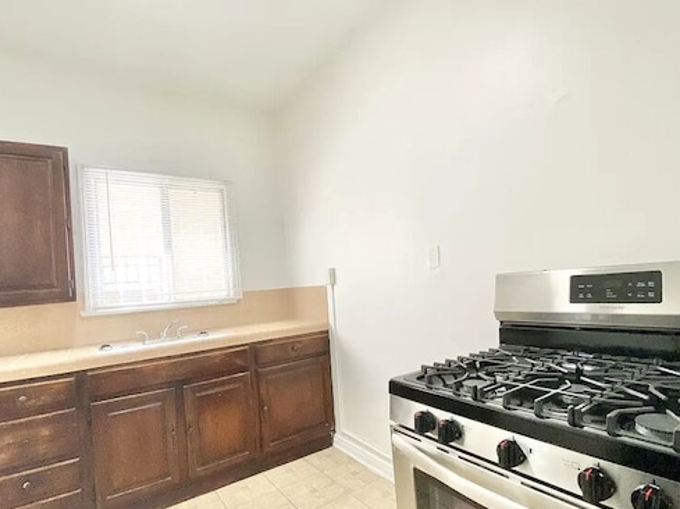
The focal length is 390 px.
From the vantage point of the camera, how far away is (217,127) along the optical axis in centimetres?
320

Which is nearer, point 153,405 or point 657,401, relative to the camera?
point 657,401

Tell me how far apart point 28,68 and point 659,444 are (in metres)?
3.41

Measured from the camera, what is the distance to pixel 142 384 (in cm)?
212

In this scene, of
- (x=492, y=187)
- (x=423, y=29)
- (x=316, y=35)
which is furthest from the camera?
(x=316, y=35)

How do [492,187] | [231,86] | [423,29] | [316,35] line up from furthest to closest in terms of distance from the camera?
[231,86] → [316,35] → [423,29] → [492,187]

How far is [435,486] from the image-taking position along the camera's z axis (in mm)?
1064

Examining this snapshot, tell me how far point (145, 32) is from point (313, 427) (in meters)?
2.66

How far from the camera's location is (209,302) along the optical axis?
2.98 metres

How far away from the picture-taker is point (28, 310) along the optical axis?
2374mm

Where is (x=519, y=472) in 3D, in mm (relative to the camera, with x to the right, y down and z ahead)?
(395, 480, 840)

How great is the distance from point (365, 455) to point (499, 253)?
1612 millimetres

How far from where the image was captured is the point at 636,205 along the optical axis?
4.28 feet

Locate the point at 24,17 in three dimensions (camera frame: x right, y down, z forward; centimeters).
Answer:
(-164, -122, 212)

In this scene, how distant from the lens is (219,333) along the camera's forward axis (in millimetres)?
2738

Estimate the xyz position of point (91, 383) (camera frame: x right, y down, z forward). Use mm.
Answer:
(-1277, 665, 1984)

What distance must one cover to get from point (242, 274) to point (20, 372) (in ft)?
5.25

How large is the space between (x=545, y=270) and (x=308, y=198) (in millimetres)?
1954

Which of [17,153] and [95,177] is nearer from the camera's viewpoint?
[17,153]

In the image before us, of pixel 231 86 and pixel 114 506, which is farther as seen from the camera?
pixel 231 86

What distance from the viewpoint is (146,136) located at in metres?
2.88

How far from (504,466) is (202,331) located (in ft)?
8.22

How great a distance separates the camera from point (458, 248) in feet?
6.19
